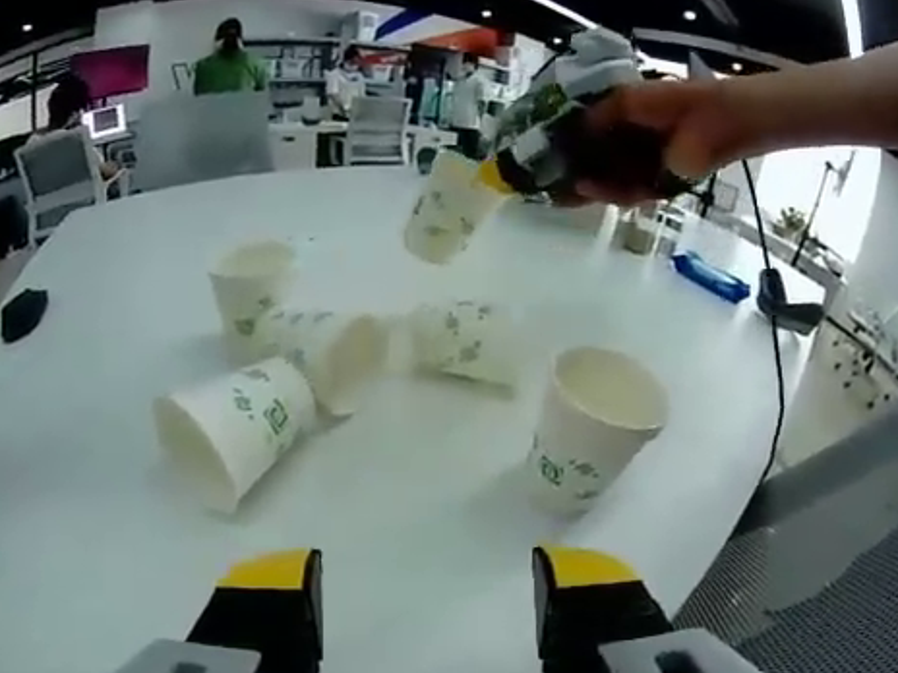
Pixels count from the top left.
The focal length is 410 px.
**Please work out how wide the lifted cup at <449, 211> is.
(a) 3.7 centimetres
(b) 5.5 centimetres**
(b)

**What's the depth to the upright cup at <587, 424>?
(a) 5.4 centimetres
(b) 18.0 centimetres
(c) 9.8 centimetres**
(b)

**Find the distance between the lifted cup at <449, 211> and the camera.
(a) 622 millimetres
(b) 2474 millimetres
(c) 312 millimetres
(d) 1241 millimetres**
(c)

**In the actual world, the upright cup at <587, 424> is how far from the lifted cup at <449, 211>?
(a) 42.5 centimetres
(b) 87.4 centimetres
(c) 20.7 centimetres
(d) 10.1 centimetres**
(c)

